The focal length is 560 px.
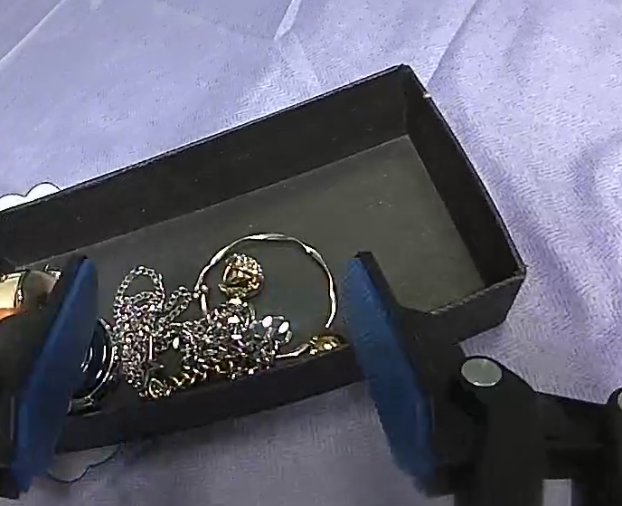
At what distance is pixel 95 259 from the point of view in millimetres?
232

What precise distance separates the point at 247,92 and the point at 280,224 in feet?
0.247

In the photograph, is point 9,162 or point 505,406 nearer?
point 505,406

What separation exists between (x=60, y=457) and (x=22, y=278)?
7.7cm

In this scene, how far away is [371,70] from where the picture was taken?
9.94 inches

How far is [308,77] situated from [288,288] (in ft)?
0.348

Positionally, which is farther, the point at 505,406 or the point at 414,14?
the point at 414,14

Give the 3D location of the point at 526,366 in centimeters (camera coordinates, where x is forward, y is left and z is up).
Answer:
(18.3, -7.5, -4.2)

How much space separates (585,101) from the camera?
0.222 metres

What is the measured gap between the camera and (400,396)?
9.0 cm

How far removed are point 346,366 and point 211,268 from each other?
0.253 feet

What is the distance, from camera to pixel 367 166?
232 millimetres

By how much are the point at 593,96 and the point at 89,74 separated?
265 mm

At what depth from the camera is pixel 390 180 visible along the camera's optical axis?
0.746ft

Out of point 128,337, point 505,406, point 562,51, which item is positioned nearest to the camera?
point 505,406

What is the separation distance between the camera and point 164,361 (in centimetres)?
20.5

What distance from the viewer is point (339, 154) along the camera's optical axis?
0.232 metres

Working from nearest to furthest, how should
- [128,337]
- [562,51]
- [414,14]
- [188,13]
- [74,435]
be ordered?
[74,435]
[128,337]
[562,51]
[414,14]
[188,13]

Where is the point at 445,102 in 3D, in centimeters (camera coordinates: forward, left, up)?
(23.7, -6.1, 6.4)

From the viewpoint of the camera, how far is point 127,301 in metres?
0.220

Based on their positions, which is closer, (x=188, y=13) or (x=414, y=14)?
(x=414, y=14)

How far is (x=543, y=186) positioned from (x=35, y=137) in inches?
9.93

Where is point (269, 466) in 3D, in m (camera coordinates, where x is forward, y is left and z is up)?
(0.185, 0.012, -0.075)
